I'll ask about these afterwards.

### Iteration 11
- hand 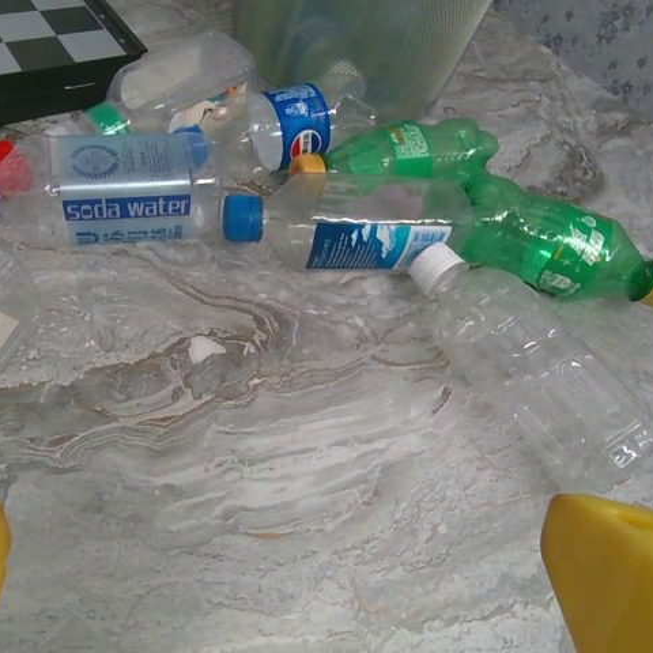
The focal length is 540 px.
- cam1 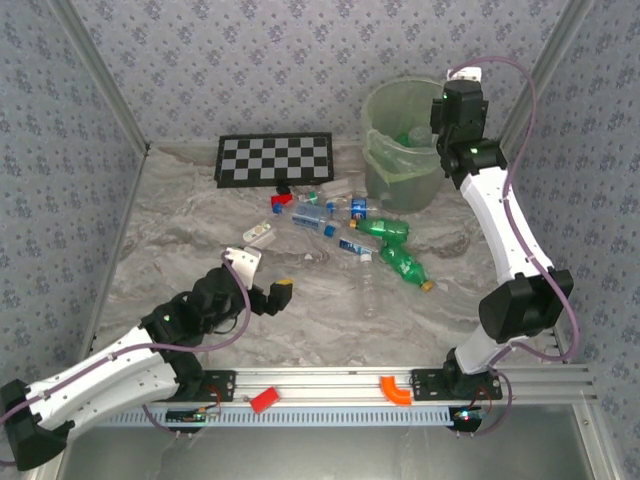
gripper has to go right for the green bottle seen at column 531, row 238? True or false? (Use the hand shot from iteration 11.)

True


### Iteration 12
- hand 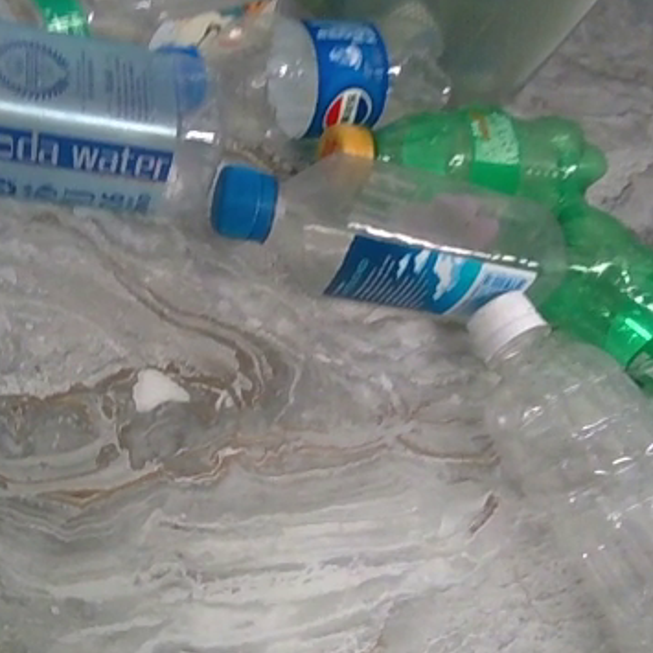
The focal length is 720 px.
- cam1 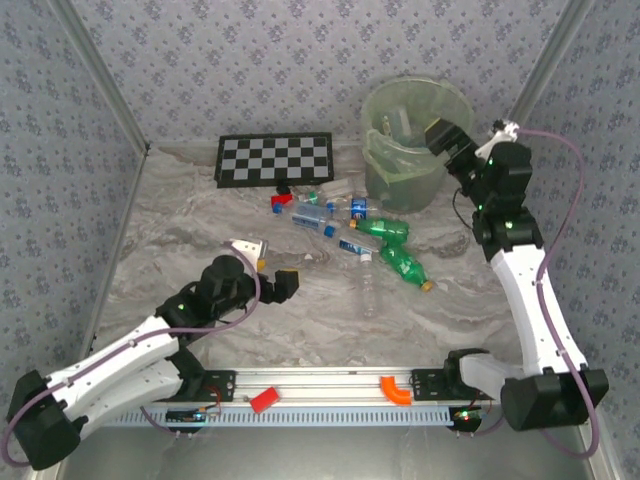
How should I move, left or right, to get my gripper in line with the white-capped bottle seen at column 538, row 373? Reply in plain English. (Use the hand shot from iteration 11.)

It's right for the white-capped bottle seen at column 538, row 373.

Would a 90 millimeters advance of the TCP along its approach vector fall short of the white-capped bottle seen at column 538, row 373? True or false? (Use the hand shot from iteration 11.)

True

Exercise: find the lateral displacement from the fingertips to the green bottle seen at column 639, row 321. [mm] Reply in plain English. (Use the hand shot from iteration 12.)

Maybe 154 millimeters right.

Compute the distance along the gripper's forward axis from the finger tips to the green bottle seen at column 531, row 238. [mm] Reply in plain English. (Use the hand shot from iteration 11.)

280 millimeters or so.

